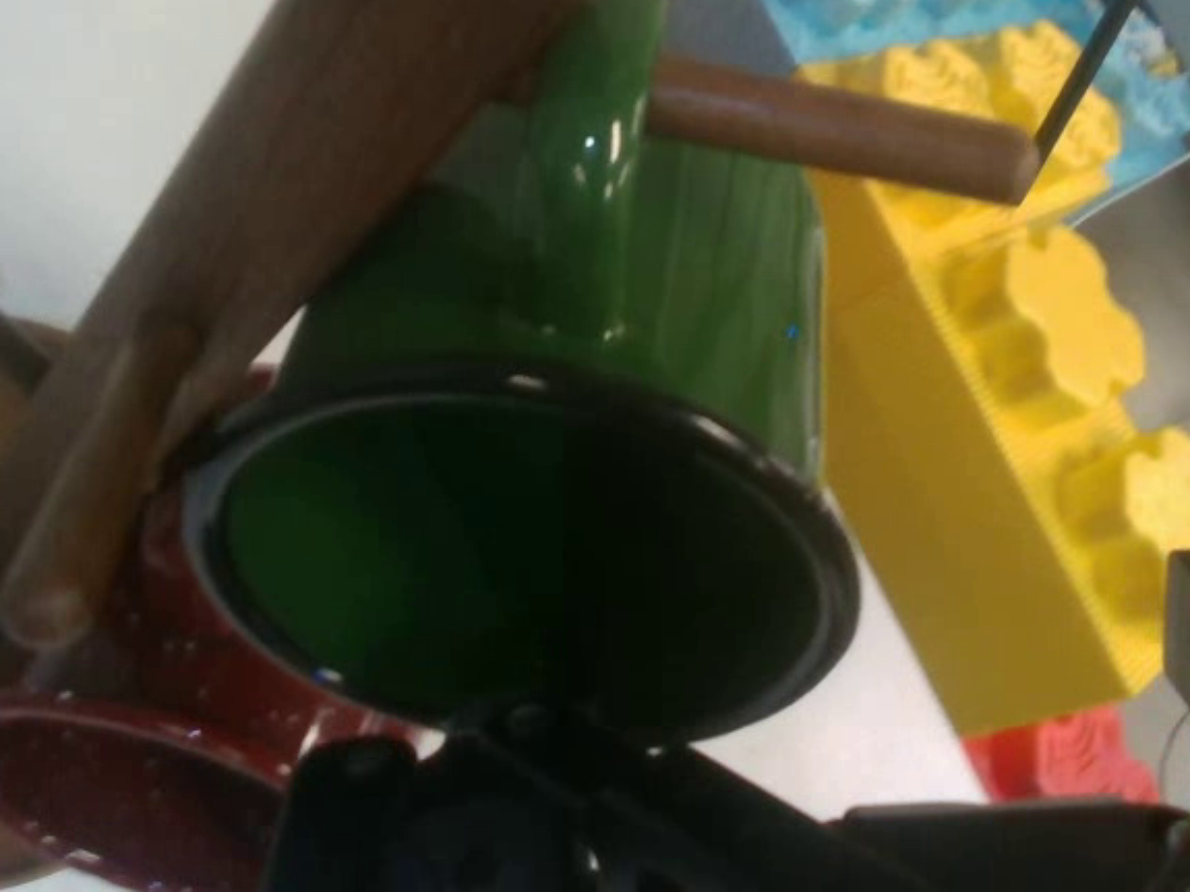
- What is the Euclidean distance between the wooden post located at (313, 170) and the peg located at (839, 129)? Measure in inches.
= 2.6
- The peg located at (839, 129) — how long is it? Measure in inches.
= 1.8
